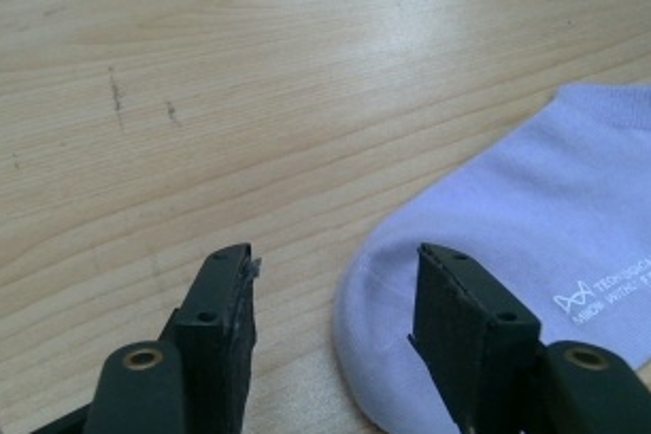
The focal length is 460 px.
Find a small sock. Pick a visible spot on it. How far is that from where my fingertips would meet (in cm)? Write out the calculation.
Where the fingertips would meet: at (326, 286), depth ≈ 11.4 cm
Small sock: at (590, 207), depth ≈ 15.7 cm
Ahead = object depth − fingertip depth = 15.7 − 11.4 = 4.3 cm
Right of the fingertips ≈ 9.4 cm
Down from the fingertips ≈ -2.4 cm
Distance = √(ahead² + right² + down²) = √(4.3² + 9.4² + (-2.4)²) = 10.6 cm
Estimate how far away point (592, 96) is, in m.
0.178
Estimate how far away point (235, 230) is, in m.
0.161
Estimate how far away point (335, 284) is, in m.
0.150
